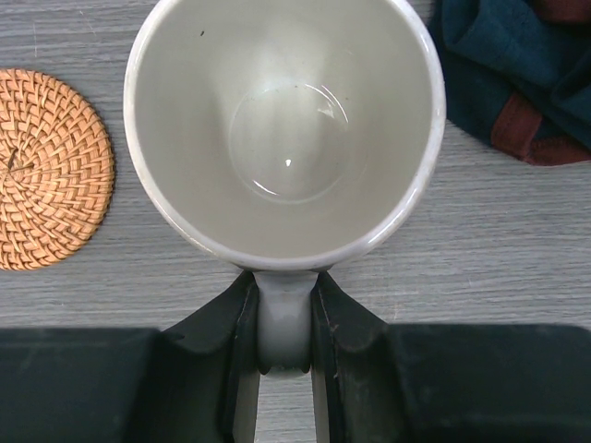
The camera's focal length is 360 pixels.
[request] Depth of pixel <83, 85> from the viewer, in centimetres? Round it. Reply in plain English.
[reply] Pixel <83, 85> is at a depth of 18cm.
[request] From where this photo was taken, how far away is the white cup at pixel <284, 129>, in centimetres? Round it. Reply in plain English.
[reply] The white cup at pixel <284, 129> lies at roughly 16cm from the camera.
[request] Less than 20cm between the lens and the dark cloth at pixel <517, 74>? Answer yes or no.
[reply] Yes
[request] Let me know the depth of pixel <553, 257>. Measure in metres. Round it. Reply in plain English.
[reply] The range from the camera to pixel <553, 257> is 0.19m.
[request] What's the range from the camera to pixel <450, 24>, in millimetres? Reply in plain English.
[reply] Pixel <450, 24> sits 153mm from the camera.
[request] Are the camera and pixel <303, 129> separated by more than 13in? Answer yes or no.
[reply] No
